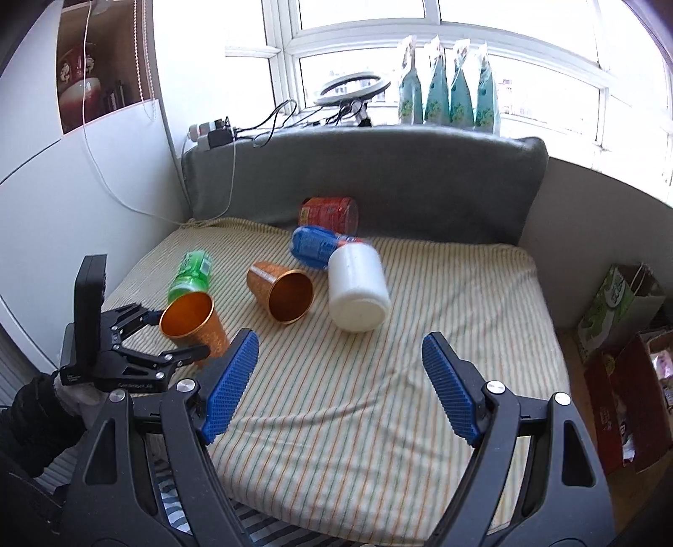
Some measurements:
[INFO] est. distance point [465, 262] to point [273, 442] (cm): 36.1
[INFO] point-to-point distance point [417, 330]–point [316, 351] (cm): 12.4
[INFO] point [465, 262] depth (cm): 37.6
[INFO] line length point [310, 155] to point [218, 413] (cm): 47.2
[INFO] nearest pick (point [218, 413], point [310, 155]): point [218, 413]
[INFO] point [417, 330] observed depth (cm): 29.6
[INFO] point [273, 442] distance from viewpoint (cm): 20.3
